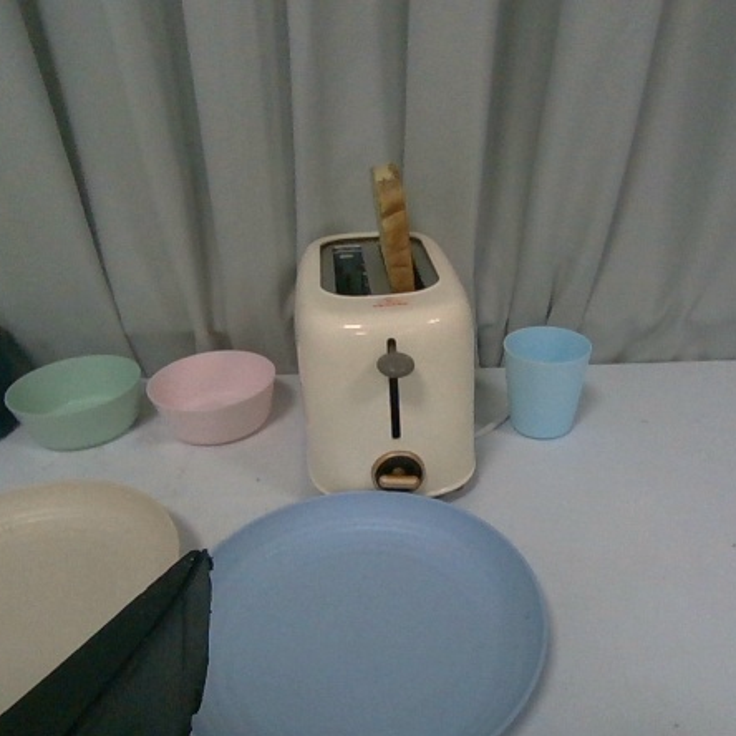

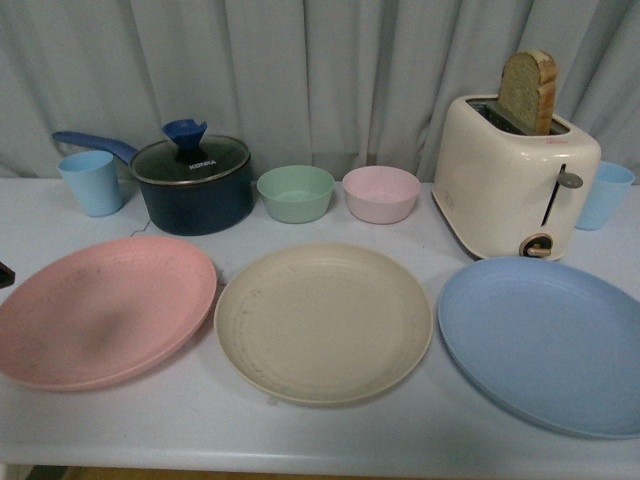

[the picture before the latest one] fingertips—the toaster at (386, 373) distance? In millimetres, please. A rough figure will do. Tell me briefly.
Distance from the fingertips to the toaster at (386, 373): 338 mm.
